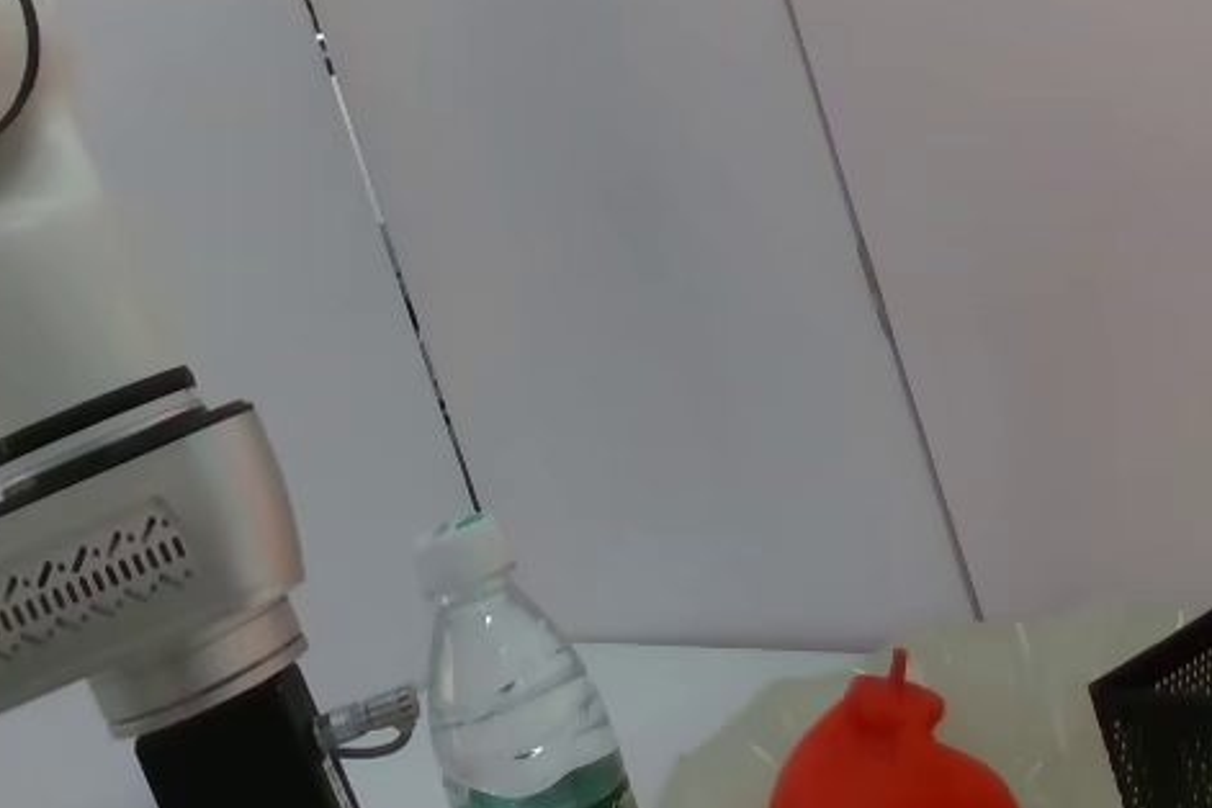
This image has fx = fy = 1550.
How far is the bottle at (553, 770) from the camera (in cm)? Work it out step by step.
Physical size ≈ 5.9 cm
Opposite edges: (450, 803), (619, 749)
Apparent size = √((619 − 450)² + (803 − 749)²) = 177 px
Depth = focal length × physical size / apparent size = 1550 × 5.9 / 177 = 51.7 cm
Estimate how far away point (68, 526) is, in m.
0.378
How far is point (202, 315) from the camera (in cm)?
101.2
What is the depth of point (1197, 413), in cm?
65.1
